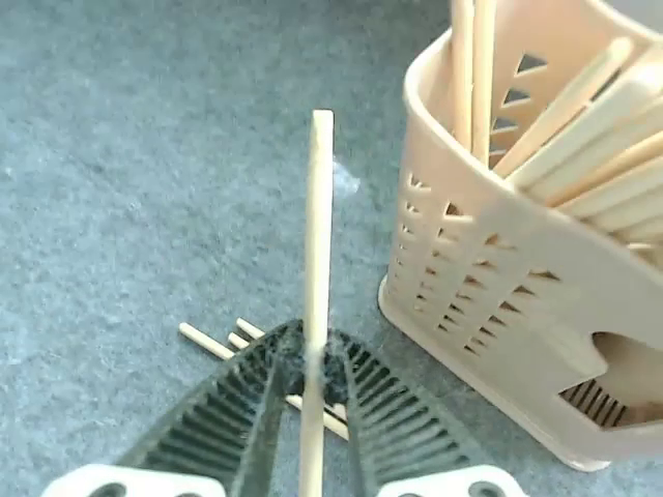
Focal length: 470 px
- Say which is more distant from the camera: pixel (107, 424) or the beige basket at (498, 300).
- Pixel (107, 424)
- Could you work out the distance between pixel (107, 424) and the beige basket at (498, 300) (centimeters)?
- Approx. 20.4 centimeters
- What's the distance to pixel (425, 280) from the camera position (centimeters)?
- Approx. 19.8 centimeters
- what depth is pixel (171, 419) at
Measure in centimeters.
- Approx. 8.8 centimeters
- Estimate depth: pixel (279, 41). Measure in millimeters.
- Approx. 357 millimeters
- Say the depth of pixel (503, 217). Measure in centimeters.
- Approx. 12.6 centimeters
